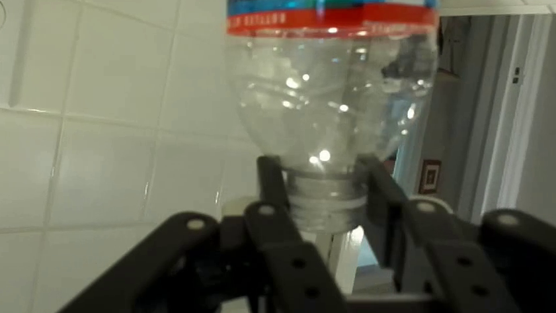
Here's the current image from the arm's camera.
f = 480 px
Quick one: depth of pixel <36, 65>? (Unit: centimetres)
42.1cm
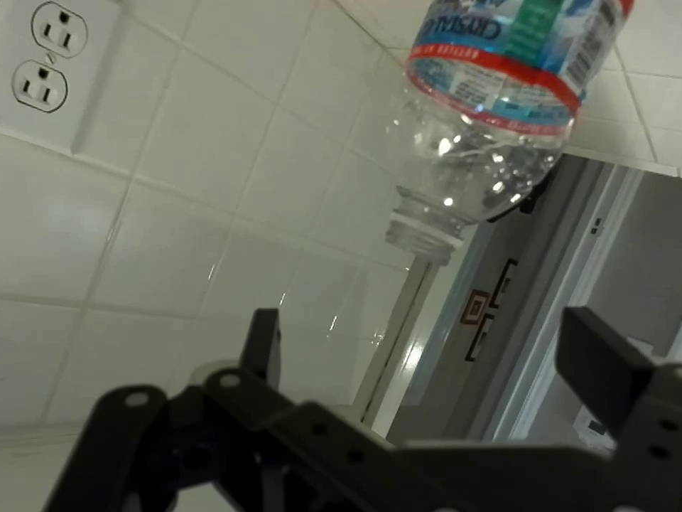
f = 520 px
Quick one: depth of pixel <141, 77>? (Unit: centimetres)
39.2cm
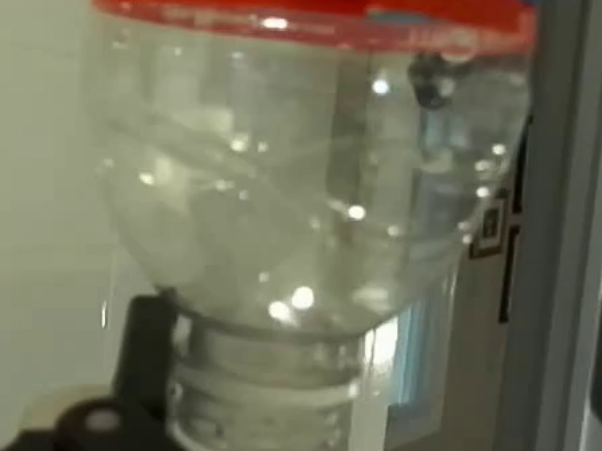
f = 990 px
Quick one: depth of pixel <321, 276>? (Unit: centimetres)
15.3cm
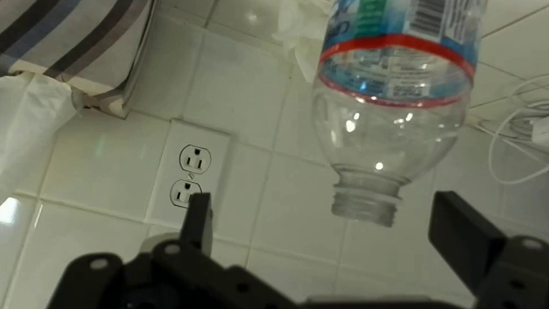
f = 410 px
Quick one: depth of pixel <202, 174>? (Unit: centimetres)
44.2cm
